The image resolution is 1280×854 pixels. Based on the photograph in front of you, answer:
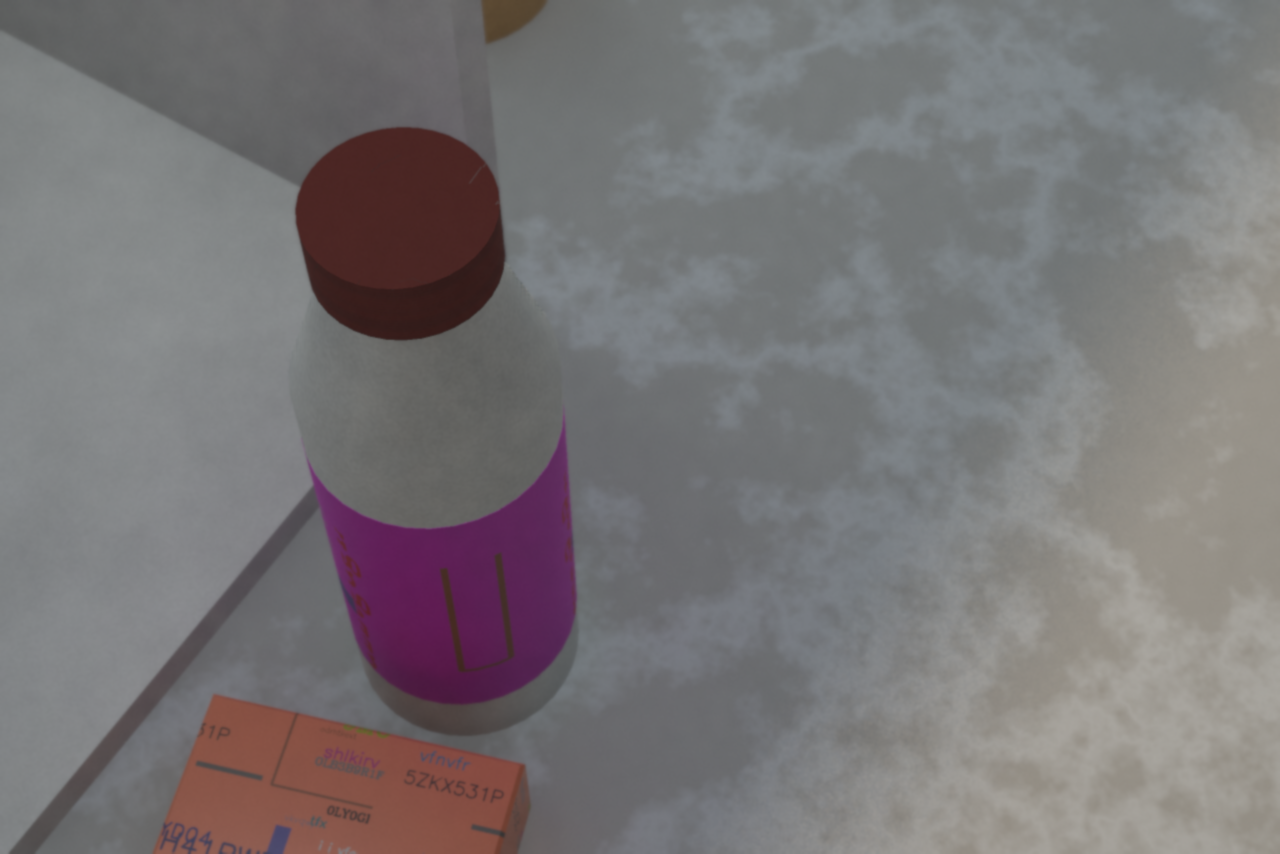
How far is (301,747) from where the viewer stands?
1.284 feet

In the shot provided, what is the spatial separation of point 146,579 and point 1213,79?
27.5 cm

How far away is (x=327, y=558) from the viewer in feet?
1.44

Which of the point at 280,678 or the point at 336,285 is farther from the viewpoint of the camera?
the point at 280,678

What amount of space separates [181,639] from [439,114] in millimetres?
116

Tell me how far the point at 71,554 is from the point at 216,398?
45 mm

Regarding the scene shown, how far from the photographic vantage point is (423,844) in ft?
1.25

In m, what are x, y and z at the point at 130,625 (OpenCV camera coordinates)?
(-0.101, 0.039, 0.420)

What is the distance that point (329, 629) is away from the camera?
0.43 m

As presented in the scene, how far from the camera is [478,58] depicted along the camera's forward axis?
410mm

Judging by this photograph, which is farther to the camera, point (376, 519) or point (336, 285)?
point (376, 519)

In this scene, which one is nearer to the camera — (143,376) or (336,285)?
(336,285)

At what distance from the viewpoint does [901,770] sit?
1.352ft

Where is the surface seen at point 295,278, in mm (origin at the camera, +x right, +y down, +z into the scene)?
(-76, -33, 465)

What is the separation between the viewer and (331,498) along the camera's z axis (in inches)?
13.81

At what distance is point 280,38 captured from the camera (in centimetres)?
43.3

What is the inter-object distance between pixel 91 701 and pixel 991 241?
221 mm
